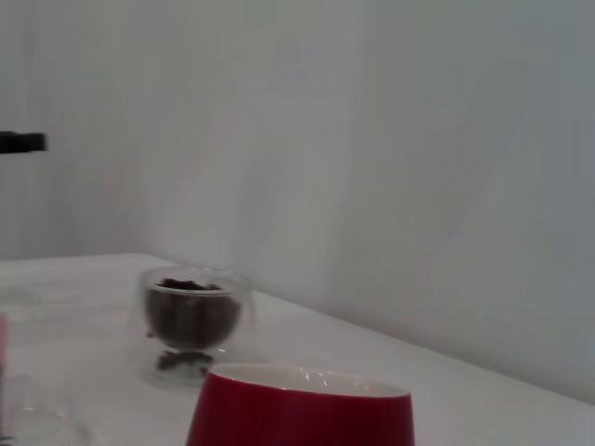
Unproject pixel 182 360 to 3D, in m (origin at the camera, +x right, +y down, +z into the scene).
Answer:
(-0.091, 0.103, 0.427)

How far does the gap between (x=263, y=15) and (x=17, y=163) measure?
0.714 m

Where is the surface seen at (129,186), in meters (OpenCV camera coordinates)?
(-0.272, -0.060, 0.884)

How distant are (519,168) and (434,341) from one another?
189 mm

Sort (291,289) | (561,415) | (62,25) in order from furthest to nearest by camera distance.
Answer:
1. (62,25)
2. (291,289)
3. (561,415)

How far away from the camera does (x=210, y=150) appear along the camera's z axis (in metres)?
0.754

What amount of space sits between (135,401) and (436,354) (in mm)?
293

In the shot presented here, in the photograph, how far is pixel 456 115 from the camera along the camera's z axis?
1.750 feet

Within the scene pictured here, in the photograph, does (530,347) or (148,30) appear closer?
(530,347)

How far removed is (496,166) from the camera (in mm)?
515

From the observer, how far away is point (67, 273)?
73.3 cm

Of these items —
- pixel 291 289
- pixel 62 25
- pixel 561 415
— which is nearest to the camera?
pixel 561 415

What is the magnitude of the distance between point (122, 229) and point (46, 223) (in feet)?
0.847

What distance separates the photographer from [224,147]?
735 millimetres

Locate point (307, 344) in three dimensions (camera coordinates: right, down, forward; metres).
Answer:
(0.003, 0.116, 0.543)

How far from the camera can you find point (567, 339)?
49.3 cm

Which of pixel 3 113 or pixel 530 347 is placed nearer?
pixel 530 347

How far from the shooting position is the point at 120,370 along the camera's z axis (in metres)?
0.448

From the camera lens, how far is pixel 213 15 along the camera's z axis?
0.728 m

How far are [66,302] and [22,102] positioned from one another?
2.118ft

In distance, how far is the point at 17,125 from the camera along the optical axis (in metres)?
1.117

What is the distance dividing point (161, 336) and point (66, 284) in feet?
1.044

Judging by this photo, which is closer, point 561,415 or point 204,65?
point 561,415
